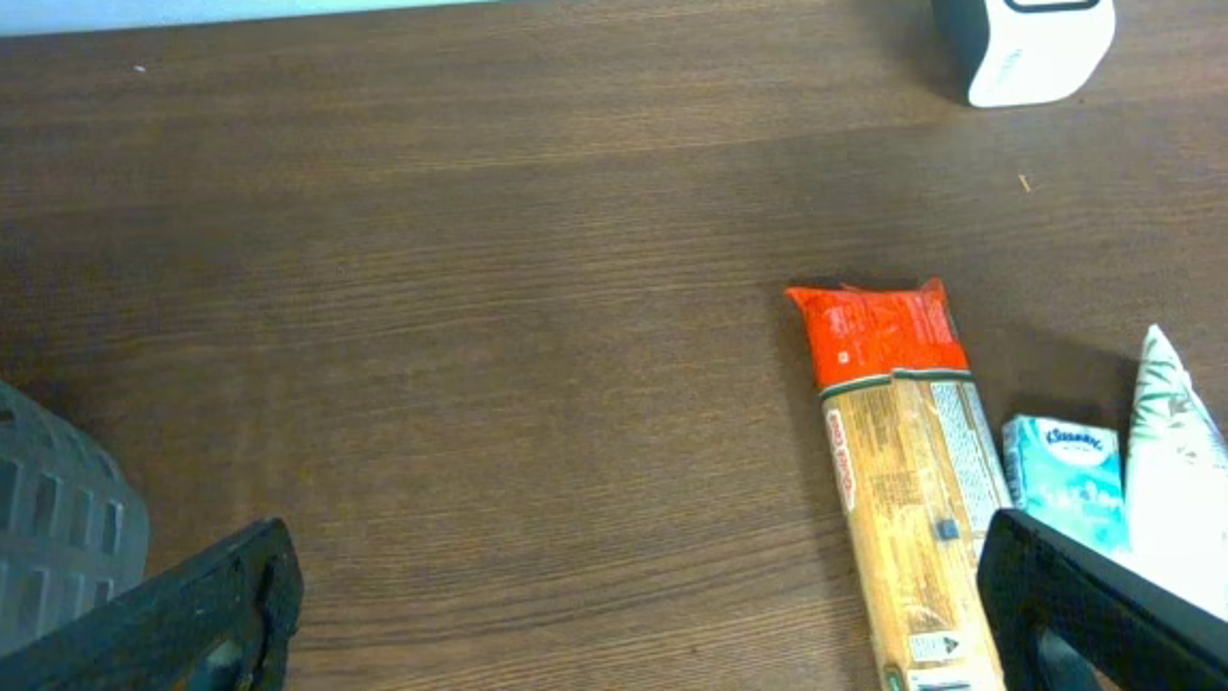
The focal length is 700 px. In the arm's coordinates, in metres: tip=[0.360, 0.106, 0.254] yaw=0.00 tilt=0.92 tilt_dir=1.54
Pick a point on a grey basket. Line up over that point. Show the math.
Grey basket: at (50, 508)
Going straight down, the gripper lands at: (614, 622)
Gap right in the picture ≈ -0.207 m
Gap up in the picture ≈ 0.031 m
Picture right, in the arm's axes = (cos(yaw), sin(yaw)) = (cos(0.00), sin(0.00)) = (1.000, 0.000)
Picture up, in the arm's axes = (-sin(yaw), cos(yaw)) = (0.000, 1.000)
Move = gap right × picture right + gap up × picture up = -0.207 × (1.000, 0.000) + 0.031 × (0.000, 1.000) = (-0.207, 0.031) m
New position = tip + move = (0.360, 0.106) + (-0.207, 0.031) = (0.153, 0.137) m
Length of the move = √((-0.207)² + 0.031²) = 0.209 m
Already lined up (within 0.02 m)? 0.209 ≥ 0.02, so no
